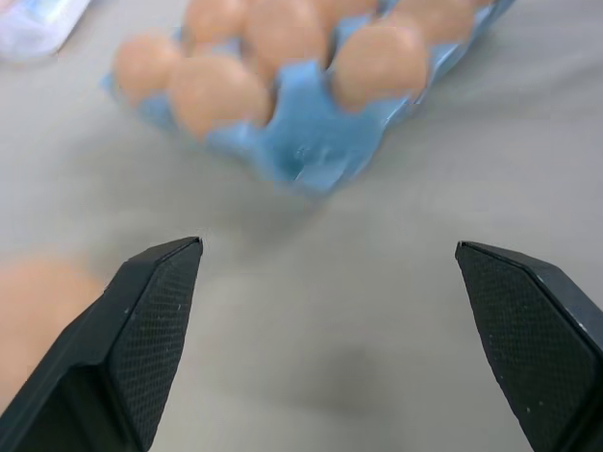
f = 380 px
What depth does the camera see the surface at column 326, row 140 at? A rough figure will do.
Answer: 151 millimeters.
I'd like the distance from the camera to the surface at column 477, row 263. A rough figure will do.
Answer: 92 millimeters.
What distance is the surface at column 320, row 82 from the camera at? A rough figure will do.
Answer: 150 millimeters.
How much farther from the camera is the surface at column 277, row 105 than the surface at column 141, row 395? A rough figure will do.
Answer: 88 millimeters.
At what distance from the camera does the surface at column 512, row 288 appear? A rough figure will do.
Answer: 76 millimeters.
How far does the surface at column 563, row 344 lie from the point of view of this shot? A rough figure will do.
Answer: 62 millimeters.
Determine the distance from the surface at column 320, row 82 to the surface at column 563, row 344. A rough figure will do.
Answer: 122 millimeters.
